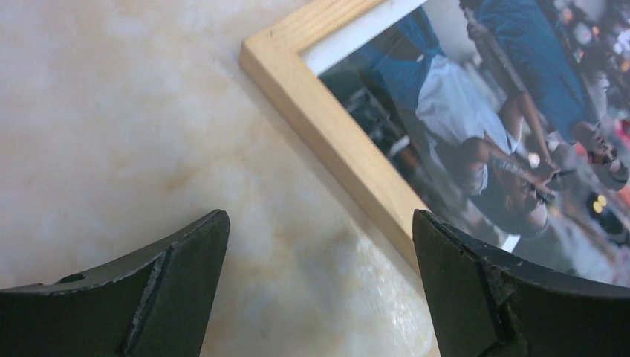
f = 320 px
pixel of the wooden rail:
(x=334, y=134)
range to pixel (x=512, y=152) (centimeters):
23.0
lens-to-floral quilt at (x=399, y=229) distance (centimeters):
no floral quilt visible
